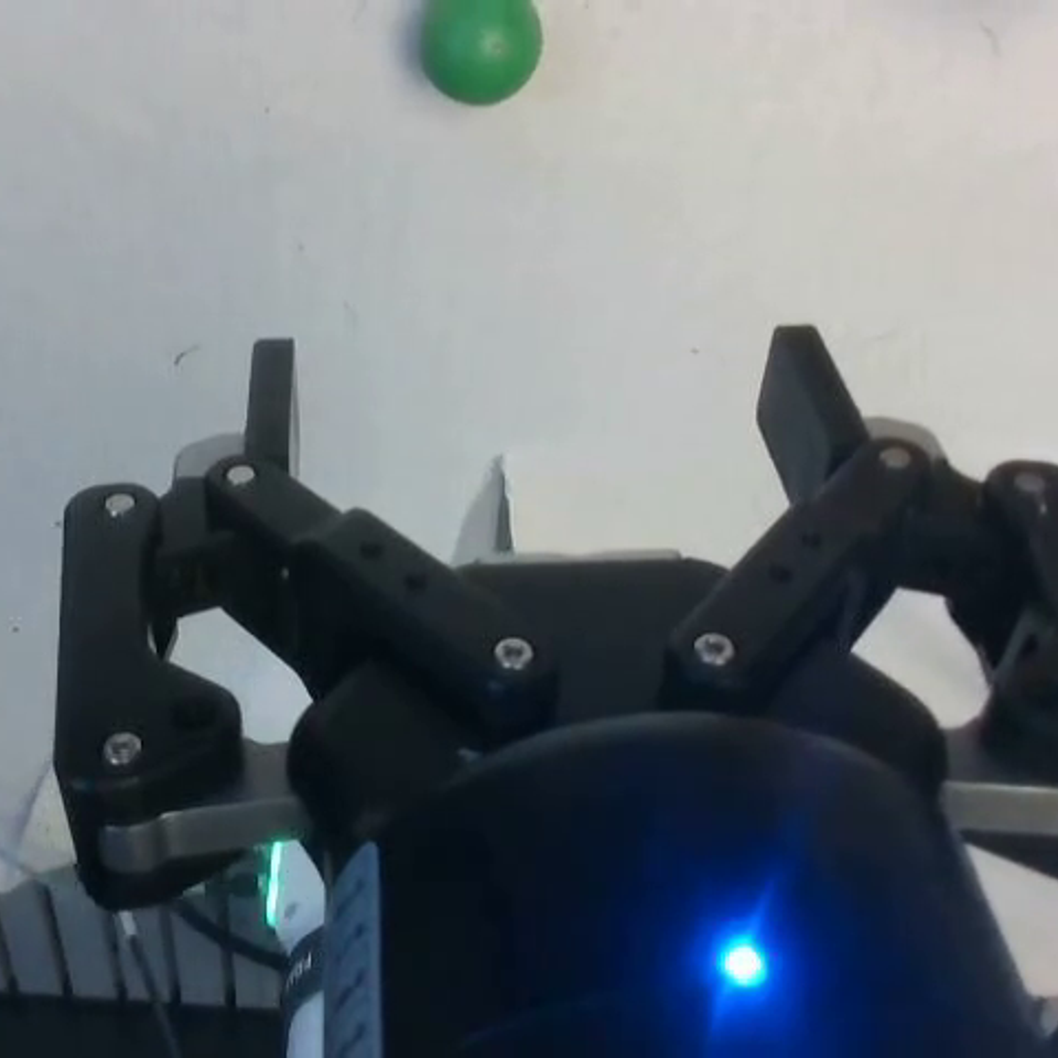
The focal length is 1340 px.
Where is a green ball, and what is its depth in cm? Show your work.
Pixel: (479, 42)
Endpoints: (422, 52), (538, 52)
Span in the image = 538 - 422 = 116 px
True span ≈ 4.1 cm
Distance = focal length × true span / span in the image = 1340 × 4.1 / 116 = 47.4 cm
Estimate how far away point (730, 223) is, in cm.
54.0
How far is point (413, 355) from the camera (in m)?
0.594
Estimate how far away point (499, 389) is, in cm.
60.2
